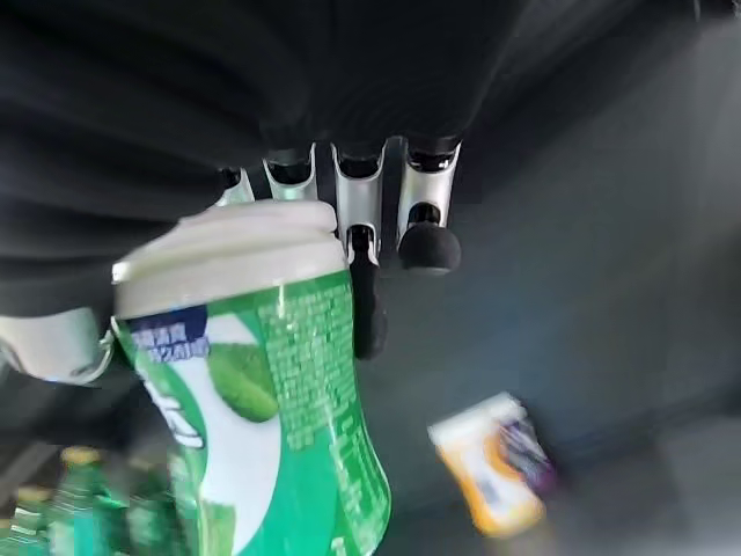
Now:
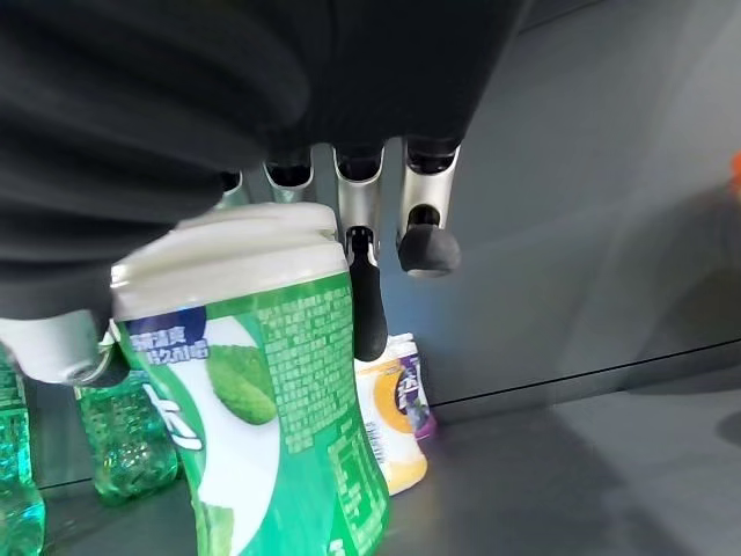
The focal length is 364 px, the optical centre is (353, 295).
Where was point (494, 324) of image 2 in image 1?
[576, 369]
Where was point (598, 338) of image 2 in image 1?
[679, 367]
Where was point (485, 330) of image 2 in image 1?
[569, 375]
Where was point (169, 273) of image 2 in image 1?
moved
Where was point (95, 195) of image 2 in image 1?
on the gripper
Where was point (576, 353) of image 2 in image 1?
[661, 384]
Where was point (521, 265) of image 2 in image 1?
[585, 314]
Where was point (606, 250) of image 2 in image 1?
[661, 288]
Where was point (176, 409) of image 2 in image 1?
on the gripper
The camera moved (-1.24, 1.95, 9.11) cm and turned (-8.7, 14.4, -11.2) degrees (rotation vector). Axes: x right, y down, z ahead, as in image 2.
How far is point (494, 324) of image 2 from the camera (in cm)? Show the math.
In image 1: (576, 369)
Lens distortion: small
Corrected for the turn = (576, 369) rotated by (8.7, -14.4, 11.2) degrees = (451, 336)
Shift in x = 451 - 494 = -43 px
Pixels from centre = 451 - 353 = 98 px
Depth = (focal length × move right - pixels from centre × move ahead) / shift = (364 × (-1.24) - 98 × 9.11) / (-43) = (-451.36 - 892.78) / (-43) = -1344.14 / (-43) = 31.3 cm
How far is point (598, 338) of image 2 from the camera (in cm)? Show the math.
In image 1: (679, 367)
Lens distortion: small
Corrected for the turn = (679, 367) rotated by (8.7, -14.4, 11.2) degrees = (526, 347)
Shift in x = 526 - 598 = -72 px
Pixels from centre = 526 - 353 = 173 px
Depth = (focal length × move right - pixels from centre × move ahead) / shift = (364 × (-1.24) - 173 × 9.11) / (-72) = (-451.36 - 1576.03) / (-72) = -2027.39 / (-72) = 28.2 cm
